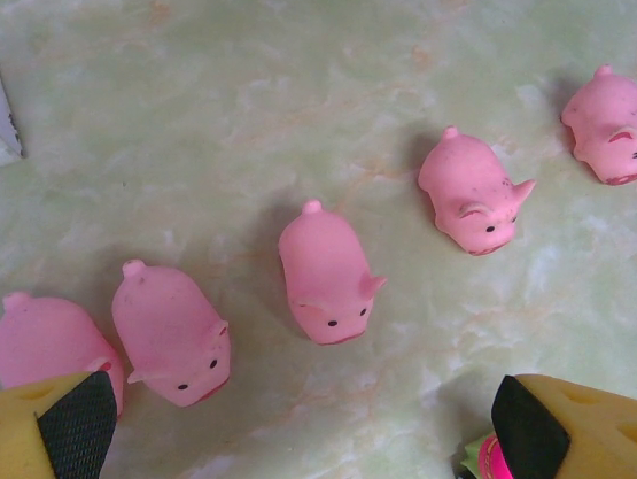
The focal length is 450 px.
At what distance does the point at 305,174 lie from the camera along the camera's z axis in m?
0.19

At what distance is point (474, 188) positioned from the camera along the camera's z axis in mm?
168

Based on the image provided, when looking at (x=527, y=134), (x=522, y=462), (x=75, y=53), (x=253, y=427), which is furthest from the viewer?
(x=527, y=134)

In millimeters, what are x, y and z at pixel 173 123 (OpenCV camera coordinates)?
(-60, -48, 183)

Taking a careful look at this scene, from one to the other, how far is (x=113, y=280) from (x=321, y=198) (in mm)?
86

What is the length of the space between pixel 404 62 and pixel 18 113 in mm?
168

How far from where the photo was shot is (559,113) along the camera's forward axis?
0.22m

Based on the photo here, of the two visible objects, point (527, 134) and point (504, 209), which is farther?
point (527, 134)

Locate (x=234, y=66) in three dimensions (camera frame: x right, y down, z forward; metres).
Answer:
(-0.037, -0.076, 0.195)

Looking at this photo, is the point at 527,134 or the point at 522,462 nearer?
the point at 522,462

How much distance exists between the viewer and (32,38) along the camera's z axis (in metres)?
0.18

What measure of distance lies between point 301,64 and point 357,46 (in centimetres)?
2.9

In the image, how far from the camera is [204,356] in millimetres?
138

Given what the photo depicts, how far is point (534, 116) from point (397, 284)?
0.357ft

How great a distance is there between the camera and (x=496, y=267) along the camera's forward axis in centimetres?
18.9

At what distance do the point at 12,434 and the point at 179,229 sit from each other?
11.4 centimetres

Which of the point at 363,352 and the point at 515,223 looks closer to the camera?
the point at 363,352

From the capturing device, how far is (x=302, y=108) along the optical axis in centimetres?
19.5

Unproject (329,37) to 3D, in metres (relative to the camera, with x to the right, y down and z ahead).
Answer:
(0.005, -0.094, 0.207)

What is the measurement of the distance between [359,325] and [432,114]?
0.348 feet

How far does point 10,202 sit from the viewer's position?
16.3 cm

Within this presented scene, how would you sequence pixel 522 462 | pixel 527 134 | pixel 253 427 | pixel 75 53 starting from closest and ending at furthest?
pixel 522 462
pixel 253 427
pixel 75 53
pixel 527 134

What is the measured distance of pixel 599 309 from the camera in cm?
19.2
